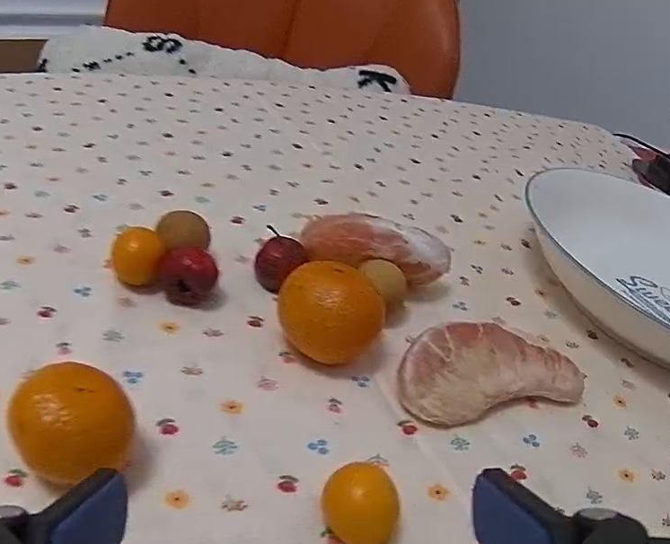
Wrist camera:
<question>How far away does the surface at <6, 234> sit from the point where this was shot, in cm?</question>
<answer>approx. 29.5 cm</answer>
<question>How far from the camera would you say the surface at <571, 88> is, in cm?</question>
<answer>approx. 143.2 cm</answer>
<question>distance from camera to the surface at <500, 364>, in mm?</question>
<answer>approx. 268 mm</answer>
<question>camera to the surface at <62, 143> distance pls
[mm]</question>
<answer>approx. 395 mm</answer>
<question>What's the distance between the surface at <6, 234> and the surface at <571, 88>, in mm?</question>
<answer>approx. 1395 mm</answer>
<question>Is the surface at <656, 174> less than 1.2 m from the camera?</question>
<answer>yep</answer>
